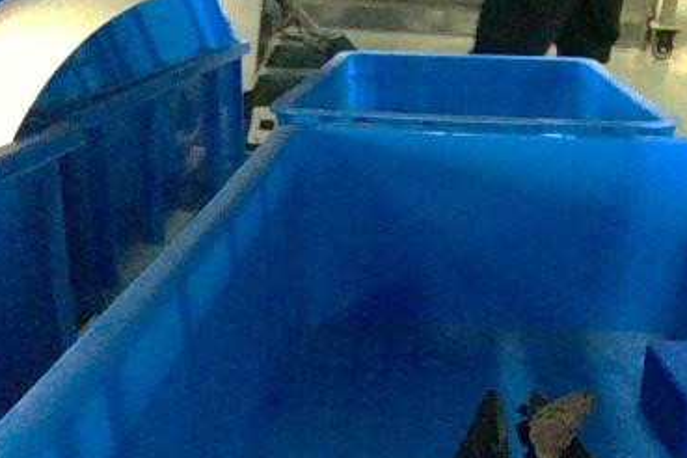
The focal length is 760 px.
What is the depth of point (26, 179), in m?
0.453
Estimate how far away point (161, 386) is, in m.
0.262
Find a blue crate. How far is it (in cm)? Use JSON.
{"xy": [481, 95], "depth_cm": 95.4}
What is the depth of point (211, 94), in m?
0.830
